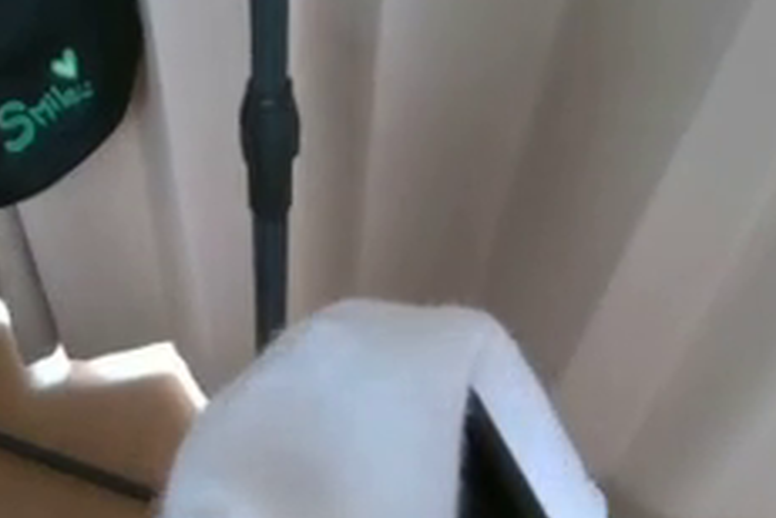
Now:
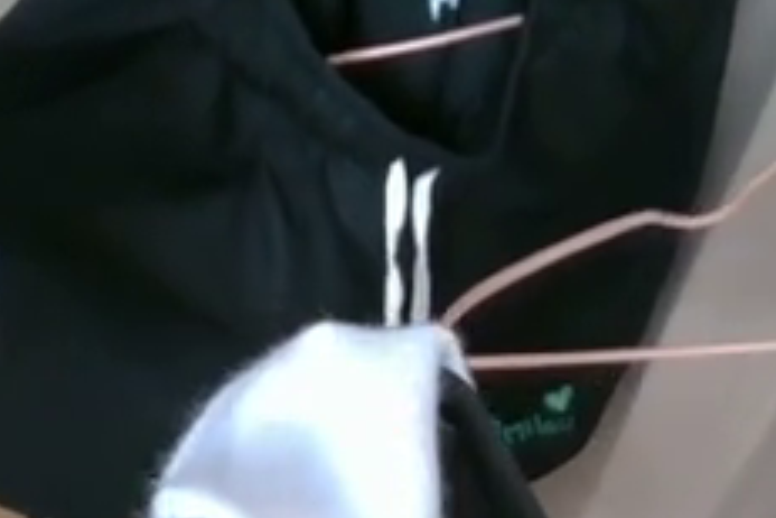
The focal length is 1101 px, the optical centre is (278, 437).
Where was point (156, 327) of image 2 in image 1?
out of view
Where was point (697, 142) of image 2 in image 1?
out of view
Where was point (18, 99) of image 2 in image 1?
out of view
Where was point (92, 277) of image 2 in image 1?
out of view
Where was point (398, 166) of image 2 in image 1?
out of view
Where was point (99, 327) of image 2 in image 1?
out of view
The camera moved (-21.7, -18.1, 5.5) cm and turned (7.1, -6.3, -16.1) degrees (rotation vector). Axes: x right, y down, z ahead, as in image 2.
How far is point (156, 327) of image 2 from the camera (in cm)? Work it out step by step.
Match in image 1: out of view, so can't triangulate
Estimated depth: about 65.4 cm
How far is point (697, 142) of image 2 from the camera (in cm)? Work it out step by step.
Match in image 1: out of view, so can't triangulate
Estimated depth: about 66.8 cm
